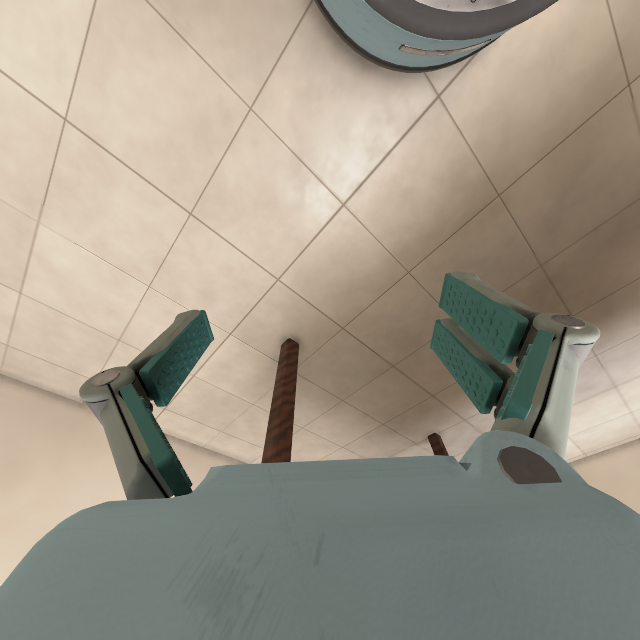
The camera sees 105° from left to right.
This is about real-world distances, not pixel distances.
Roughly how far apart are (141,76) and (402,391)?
1292 millimetres

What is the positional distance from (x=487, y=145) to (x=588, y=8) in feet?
0.810

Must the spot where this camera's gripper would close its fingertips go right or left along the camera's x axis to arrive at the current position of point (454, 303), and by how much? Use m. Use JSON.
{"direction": "right", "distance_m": 0.060}

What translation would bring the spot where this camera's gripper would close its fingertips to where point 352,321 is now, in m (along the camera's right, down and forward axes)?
(0.118, 0.006, 0.766)

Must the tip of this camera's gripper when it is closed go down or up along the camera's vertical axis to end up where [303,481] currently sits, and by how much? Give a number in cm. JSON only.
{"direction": "down", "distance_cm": 2.7}

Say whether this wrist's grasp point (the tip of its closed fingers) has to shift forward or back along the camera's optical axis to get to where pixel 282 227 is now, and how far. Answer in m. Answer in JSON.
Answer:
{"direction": "forward", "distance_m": 0.572}

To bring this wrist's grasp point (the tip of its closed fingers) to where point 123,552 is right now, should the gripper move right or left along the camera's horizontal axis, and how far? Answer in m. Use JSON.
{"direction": "left", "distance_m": 0.025}

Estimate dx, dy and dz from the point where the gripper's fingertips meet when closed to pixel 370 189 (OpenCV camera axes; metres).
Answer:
(0.133, -0.347, 0.521)

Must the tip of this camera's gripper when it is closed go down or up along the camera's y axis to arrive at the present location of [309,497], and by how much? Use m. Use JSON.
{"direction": "down", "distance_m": 0.026}

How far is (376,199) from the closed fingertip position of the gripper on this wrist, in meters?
0.646

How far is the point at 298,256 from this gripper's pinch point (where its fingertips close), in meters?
0.655

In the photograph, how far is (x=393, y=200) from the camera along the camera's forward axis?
0.668 metres

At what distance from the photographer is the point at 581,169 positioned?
0.636 meters

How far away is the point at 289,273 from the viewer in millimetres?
784

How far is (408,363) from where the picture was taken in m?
1.025

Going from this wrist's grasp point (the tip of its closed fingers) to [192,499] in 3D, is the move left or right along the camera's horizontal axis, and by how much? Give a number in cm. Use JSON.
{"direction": "left", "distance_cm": 2.0}

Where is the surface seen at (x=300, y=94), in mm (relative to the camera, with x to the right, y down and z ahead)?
(-43, -500, 542)

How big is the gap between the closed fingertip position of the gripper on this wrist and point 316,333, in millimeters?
796

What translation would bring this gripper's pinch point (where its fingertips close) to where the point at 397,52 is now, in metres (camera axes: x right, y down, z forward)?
(0.128, -0.448, 0.279)

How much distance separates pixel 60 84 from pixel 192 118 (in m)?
0.271
